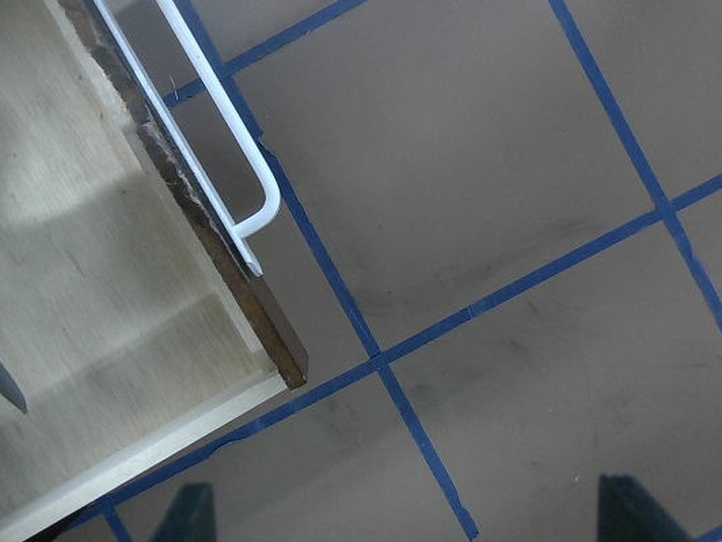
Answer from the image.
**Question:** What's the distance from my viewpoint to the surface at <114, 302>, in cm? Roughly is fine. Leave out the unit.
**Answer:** 35

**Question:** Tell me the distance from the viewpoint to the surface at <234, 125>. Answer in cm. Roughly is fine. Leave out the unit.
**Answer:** 31

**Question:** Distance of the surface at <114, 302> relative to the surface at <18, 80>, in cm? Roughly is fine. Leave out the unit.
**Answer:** 13

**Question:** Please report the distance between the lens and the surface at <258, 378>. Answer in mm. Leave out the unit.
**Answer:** 336

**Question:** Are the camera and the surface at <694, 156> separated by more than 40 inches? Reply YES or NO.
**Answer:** NO.

